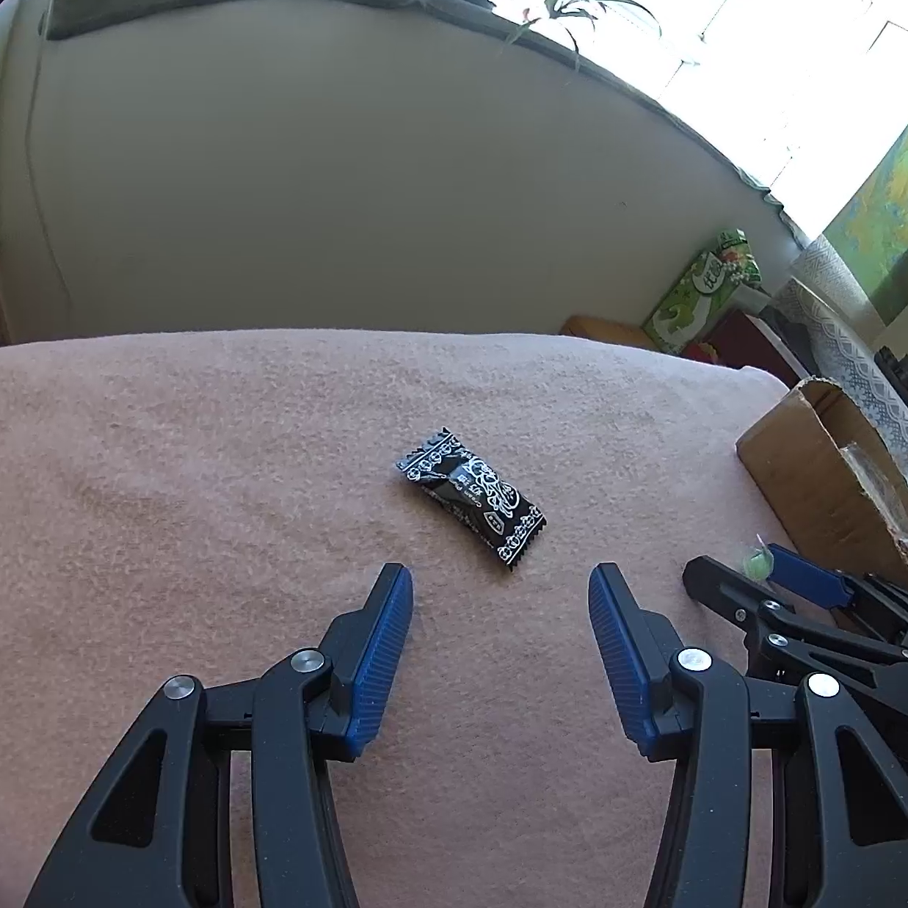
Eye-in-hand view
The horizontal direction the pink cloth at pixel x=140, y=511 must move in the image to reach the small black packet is right.
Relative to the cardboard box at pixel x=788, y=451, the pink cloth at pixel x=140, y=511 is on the left in the image.
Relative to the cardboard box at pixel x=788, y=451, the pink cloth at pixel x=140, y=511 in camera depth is closer.
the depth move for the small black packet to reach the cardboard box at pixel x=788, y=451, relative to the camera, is farther
